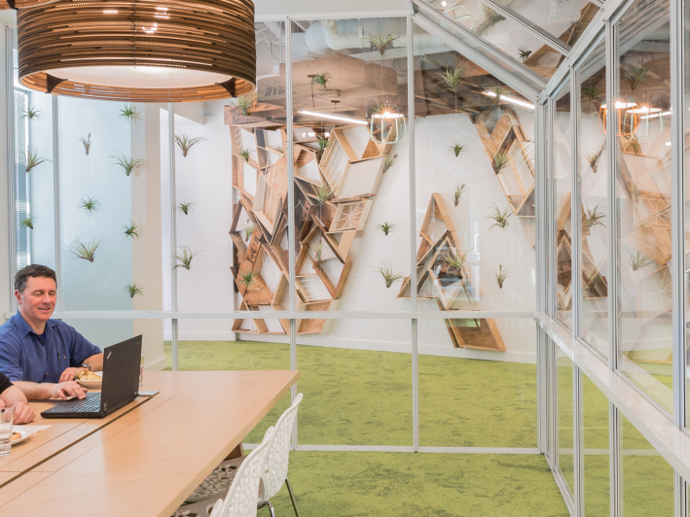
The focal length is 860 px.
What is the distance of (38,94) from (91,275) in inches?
50.4

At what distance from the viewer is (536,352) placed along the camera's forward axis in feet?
18.7

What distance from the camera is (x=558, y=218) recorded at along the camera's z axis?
5.03 m

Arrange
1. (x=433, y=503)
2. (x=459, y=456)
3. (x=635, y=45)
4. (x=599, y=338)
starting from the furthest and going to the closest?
(x=459, y=456) → (x=433, y=503) → (x=599, y=338) → (x=635, y=45)

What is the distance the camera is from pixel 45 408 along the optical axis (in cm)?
356

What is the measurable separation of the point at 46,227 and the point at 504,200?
3.16 metres

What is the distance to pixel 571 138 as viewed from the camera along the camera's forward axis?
4470mm

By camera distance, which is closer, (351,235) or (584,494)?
(584,494)

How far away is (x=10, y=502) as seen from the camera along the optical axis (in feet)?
7.74

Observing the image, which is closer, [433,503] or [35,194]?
[433,503]

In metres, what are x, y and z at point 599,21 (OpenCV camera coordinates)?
(1.06, -0.98, 3.58)

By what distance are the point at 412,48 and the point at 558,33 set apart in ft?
5.85

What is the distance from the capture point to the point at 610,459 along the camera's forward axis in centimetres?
343

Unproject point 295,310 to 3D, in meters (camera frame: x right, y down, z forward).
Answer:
(-0.34, 0.36, 5.95)

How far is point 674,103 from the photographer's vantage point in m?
2.58

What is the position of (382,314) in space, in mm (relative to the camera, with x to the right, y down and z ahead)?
(263, 387, 5895)

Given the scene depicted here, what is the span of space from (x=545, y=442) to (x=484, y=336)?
0.81 metres

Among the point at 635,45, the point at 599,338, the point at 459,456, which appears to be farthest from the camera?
the point at 459,456

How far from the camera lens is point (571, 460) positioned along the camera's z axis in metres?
4.53

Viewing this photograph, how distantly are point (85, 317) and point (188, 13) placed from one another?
3493 millimetres

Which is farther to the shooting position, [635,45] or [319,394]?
[319,394]

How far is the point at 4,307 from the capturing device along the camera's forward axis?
589 centimetres

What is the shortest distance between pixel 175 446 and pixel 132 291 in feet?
10.7
